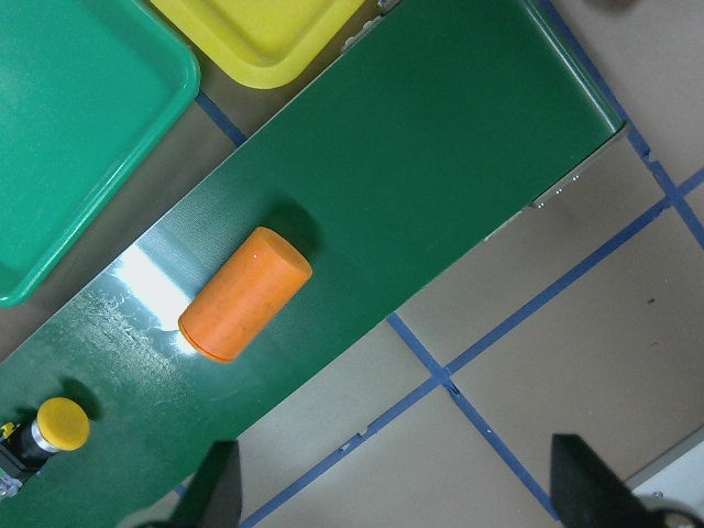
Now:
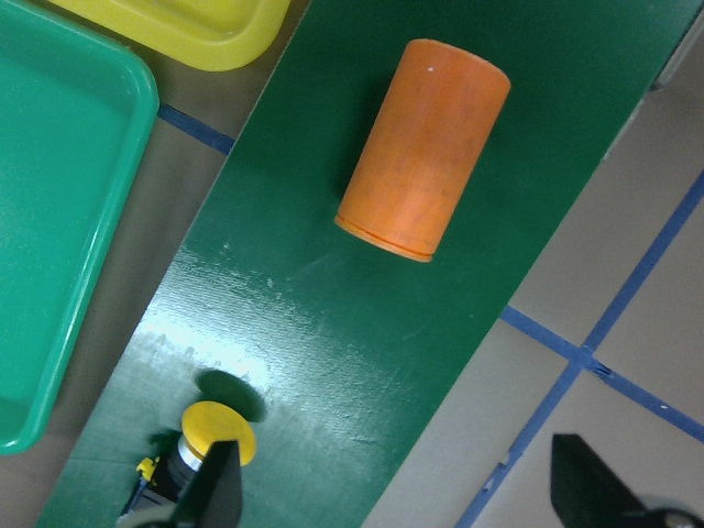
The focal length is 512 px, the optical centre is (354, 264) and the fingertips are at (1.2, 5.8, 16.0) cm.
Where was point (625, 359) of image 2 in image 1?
[473, 386]
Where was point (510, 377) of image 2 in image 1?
[385, 373]
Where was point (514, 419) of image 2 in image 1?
[378, 405]
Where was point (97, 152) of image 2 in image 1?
[141, 109]
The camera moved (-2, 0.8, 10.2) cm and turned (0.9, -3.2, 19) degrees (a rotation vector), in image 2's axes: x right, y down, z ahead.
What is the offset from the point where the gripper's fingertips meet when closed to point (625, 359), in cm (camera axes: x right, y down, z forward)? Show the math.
Same point in image 1: (473, 386)
Lens distortion: small
Without the rotation = (473, 386) rotated by (-0.9, 3.2, -19) degrees = (539, 345)
Shift in x = 539 - 625 = -86 px
Pixels from centre = 539 - 354 = 185 px
Depth = (focal length * move right - pixels from centre * move ahead) / shift = (512 * (-2) - 185 * 10.2) / (-86) = (-1024 - 1887) / (-86) = -2911 / (-86) = 33.8 cm
Right of the camera = (x - centre x) * depth / focal length = (625 - 354) * 33.8 / 512 = 17.9 cm
Down from the camera = (y - centre y) * depth / focal length = (359 - 264) * 33.8 / 512 = 6.3 cm
Offset = (right, down, depth) - fingertips = (17.9, 6.3, 33.8) - (1.2, 5.8, 16.0) = (16.7, 0.5, 17.8) cm
Between the fingers? no
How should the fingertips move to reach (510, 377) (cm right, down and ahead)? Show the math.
Same point in image 1: (385, 373)
Lens distortion: small
Without the rotation = (385, 373) rotated by (-0.9, 3.2, -19) degrees = (449, 361)
Shift in x = 449 - 510 = -61 px
Pixels from centre = 449 - 354 = 95 px
Depth = (focal length * move right - pixels from centre * move ahead) / shift = (512 * (-2) - 95 * 10.2) / (-61) = (-1024 - 969) / (-61) = -1993 / (-61) = 32.7 cm
Right of the camera = (x - centre x) * depth / focal length = (510 - 354) * 32.7 / 512 = 10.0 cm
Down from the camera = (y - centre y) * depth / focal length = (377 - 264) * 32.7 / 512 = 7.2 cm
Offset = (right, down, depth) - fingertips = (10.0, 7.2, 32.7) - (1.2, 5.8, 16.0) = (8.8, 1.4, 16.7) cm
Between the fingers? no
